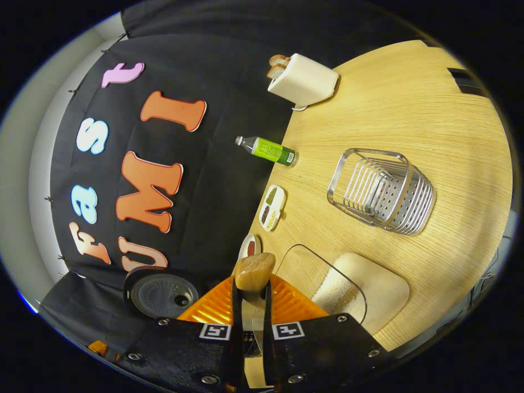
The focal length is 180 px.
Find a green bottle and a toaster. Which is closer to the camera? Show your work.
Green bottle: pixel (267, 149), depth ≈ 52.0 cm
Toaster: pixel (303, 79), depth ≈ 34.4 cm
Compare the depths: 34.4 < 52.0
Closer: toaster
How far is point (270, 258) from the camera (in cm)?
11.5
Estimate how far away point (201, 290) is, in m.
0.425
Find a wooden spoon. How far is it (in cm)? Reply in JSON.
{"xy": [253, 272], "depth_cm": 10.5}
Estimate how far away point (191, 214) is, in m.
0.811
